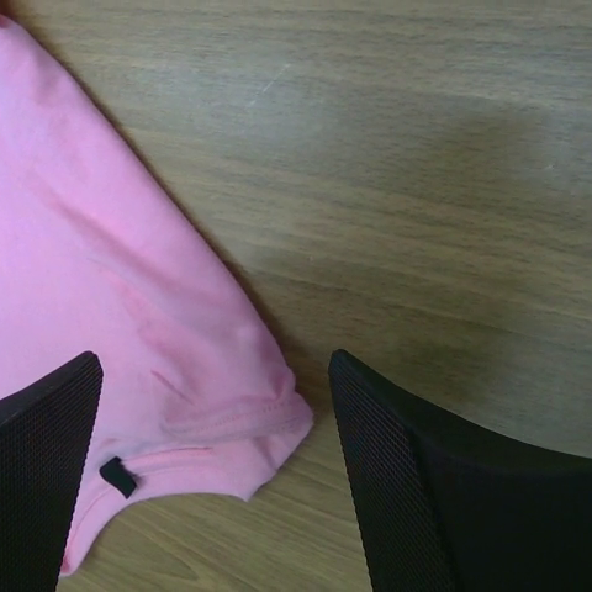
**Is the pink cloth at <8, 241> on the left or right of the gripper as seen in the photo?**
left

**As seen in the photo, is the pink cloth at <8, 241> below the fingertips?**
no

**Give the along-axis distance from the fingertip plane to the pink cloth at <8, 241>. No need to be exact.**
around 4 inches

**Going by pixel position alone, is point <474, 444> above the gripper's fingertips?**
no

